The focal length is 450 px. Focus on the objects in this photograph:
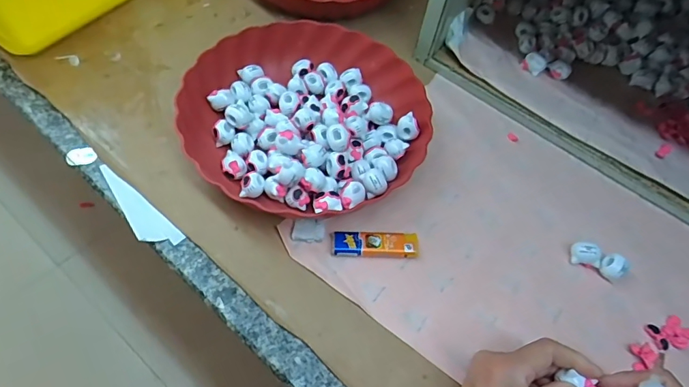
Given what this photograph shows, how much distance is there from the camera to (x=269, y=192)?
1.373 feet

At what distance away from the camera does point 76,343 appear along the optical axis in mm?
1032

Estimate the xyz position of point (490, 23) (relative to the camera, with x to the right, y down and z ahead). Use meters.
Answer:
(0.187, -0.219, 0.575)

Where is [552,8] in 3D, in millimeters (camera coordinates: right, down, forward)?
(267, -237, 572)

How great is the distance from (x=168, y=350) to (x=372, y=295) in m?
0.821

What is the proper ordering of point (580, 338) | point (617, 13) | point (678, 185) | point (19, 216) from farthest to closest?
point (19, 216) > point (617, 13) > point (678, 185) > point (580, 338)

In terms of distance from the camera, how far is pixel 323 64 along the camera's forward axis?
51.0 cm

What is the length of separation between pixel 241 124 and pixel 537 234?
319mm

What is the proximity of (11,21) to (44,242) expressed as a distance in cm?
87.6

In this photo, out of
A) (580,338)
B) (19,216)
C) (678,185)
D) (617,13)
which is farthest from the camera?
(19,216)

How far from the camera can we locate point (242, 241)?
16.07 inches

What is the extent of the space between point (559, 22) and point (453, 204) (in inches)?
11.84

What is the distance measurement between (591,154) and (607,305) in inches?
6.53

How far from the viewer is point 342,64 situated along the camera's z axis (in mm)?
516

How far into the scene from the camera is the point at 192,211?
424 mm

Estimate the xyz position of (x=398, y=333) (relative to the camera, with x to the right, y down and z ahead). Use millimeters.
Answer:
(46, 119, 380)

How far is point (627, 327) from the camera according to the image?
1.340ft

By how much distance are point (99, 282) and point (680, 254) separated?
1.153m

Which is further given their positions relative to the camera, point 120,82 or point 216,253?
point 120,82

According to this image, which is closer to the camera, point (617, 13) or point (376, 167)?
point (376, 167)

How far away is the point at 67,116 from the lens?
0.464 metres

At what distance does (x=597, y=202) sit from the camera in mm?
500

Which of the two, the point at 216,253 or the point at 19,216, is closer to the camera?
the point at 216,253
